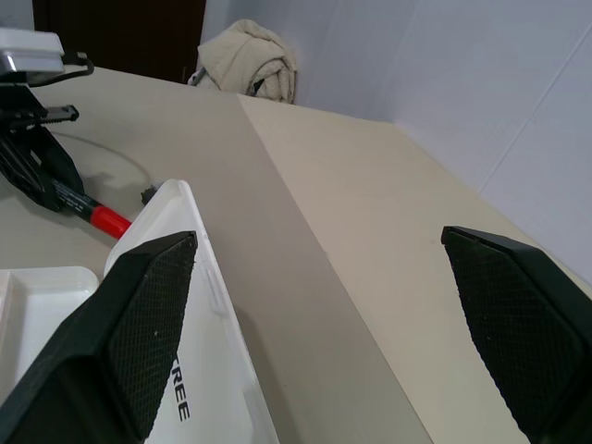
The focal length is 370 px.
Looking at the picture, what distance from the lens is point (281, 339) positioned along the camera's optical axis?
0.880ft

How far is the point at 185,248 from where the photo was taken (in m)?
0.094

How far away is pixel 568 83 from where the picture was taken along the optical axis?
0.563m

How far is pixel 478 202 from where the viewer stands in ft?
2.168

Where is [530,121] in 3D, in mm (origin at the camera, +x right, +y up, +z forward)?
(406, 172, 611)

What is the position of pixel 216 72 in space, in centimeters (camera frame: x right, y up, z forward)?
(-20.2, 40.8, 98.6)

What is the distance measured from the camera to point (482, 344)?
0.268 ft

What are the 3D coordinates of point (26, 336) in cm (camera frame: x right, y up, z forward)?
(-15.5, -6.7, 21.1)

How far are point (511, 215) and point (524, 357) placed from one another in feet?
2.185

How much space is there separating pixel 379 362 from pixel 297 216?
19.1cm

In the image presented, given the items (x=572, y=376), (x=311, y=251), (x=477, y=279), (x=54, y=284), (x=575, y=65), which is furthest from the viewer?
(x=575, y=65)

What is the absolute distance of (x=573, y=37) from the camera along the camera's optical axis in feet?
1.826

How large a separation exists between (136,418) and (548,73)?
2.438ft

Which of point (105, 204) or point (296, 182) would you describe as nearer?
point (105, 204)

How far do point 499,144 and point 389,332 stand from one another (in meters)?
0.514

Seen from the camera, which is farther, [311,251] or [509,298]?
[311,251]

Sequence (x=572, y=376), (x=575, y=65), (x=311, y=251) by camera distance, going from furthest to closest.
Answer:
1. (x=575, y=65)
2. (x=311, y=251)
3. (x=572, y=376)

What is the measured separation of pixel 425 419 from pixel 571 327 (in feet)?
0.752

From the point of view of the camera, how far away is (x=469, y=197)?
666 millimetres

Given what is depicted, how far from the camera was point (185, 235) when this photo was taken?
0.100 meters

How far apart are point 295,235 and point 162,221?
0.627ft

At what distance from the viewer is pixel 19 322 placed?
21.8cm

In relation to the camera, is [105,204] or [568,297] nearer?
[568,297]
